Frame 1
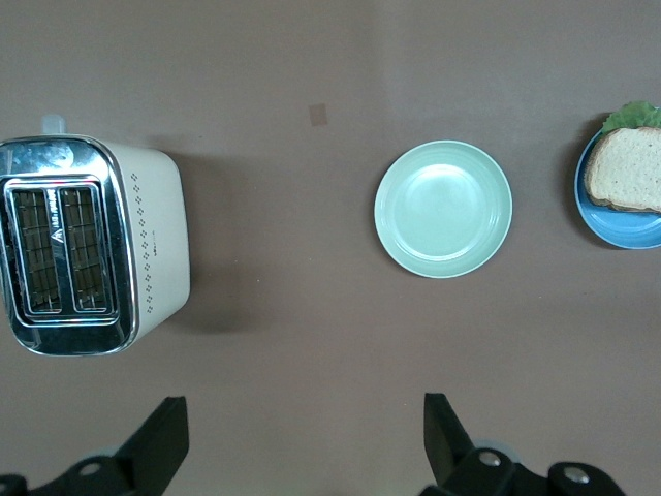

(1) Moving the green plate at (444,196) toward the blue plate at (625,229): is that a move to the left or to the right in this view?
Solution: right
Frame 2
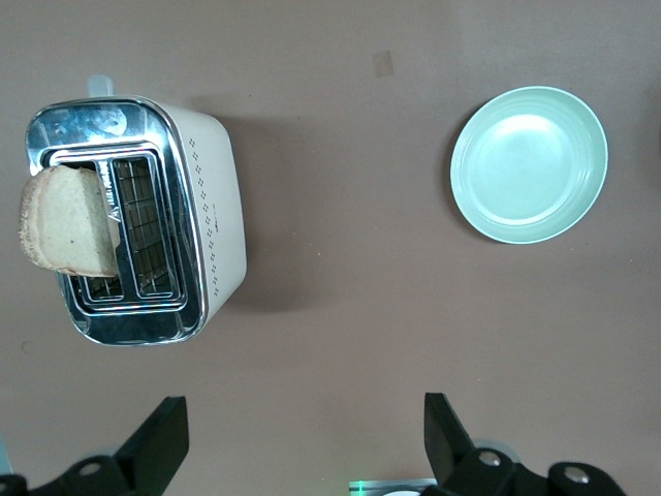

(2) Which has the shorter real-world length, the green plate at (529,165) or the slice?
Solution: the slice
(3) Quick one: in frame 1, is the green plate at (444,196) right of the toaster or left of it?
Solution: right
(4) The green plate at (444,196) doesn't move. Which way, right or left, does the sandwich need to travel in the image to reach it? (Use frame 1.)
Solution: left
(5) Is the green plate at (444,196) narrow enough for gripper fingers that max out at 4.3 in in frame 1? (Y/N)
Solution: N
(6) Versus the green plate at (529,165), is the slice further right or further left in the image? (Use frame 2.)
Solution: left
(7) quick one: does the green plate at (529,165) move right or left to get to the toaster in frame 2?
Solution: left
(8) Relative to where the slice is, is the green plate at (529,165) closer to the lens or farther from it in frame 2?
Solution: farther
